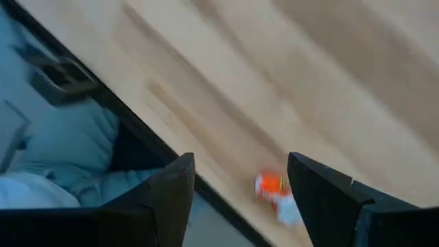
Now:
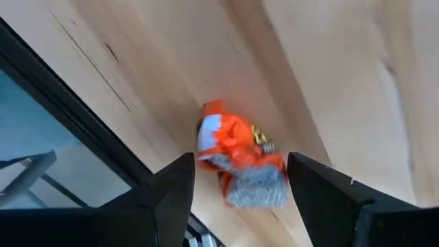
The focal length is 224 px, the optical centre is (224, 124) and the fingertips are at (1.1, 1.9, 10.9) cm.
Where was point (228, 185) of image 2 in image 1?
[274, 210]
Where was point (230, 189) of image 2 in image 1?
[275, 211]
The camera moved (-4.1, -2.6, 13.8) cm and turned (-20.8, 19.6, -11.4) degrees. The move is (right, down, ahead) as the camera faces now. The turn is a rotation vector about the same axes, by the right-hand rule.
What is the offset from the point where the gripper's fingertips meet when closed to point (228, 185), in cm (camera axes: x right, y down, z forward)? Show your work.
Same point in image 1: (274, 210)
Lens distortion: small
Without the rotation = (274, 210) rotated by (20.8, -19.6, 11.4) degrees = (187, 124)
Disparity in y = 124 - 185 = -61 px
Pixels from centre = 124 - 124 = 0 px
Depth = (focal length * move down - pixels from centre * move ahead) / disparity = (224 * (-2.6) - 0 * 13.8) / (-61) = (-582.4 - 0) / (-61) = -582.4 / (-61) = 9.5 cm
Right of the camera = (x - centre x) * depth / focal length = (228 - 224) * 9.5 / 224 = 0.2 cm
Down from the camera = (y - centre y) * depth / focal length = (185 - 124) * 9.5 / 224 = 2.6 cm
Offset = (right, down, depth) - fingertips = (0.2, 2.6, 9.5) - (1.1, 1.9, 10.9) = (-0.9, 0.7, -1.4) cm
Is that point where the fingertips would close? yes
